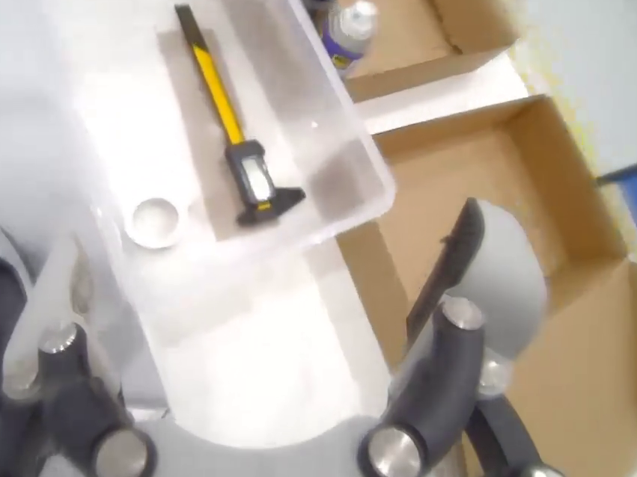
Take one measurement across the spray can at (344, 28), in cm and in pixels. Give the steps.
Actual size ≈ 4.2 cm
Edges: (329, 15), (368, 48)
Size in pixels = sqrt((368 - 329)^2 + (48 - 15)^2) = 51 px
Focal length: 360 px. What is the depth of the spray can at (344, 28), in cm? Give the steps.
Depth = focal length * actual size / size in pixels = 360 * 4.2 / 51 = 29.6 cm
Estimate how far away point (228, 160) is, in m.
0.323
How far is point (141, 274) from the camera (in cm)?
28.7
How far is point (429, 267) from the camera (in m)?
0.373
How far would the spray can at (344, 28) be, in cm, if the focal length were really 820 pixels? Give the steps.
Depth = focal length * actual size / size in pixels = 820 * 4.2 / 51 = 67.5 cm
